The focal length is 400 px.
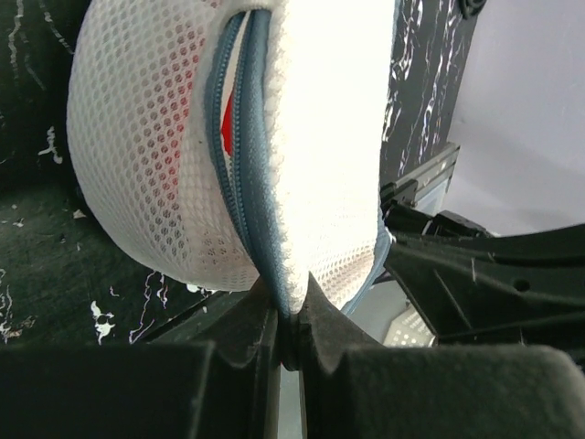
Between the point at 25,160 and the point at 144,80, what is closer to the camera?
the point at 144,80

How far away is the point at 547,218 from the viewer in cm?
65.0

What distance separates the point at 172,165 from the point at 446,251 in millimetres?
165

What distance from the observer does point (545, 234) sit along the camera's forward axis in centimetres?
22.8

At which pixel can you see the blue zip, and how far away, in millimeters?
(248, 183), 103 millimeters

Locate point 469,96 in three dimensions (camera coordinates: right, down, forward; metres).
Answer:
(0.294, -0.204, 0.652)

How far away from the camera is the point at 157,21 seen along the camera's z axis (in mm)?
124

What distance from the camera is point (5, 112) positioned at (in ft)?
0.496

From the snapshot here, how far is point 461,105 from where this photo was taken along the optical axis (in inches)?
26.24

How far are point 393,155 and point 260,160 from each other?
41.2 centimetres

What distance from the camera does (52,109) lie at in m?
0.164

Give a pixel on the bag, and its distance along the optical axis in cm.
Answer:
(143, 137), 13.0 cm

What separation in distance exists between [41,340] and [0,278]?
0.141ft

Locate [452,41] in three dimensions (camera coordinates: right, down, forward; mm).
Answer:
(210, -233, 516)

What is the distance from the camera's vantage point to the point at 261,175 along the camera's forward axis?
10.2cm

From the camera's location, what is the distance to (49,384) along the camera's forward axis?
0.103ft

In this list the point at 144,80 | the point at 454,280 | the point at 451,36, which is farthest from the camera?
the point at 451,36

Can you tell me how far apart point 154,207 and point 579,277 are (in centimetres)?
21.4

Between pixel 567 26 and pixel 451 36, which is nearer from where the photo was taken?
pixel 451 36
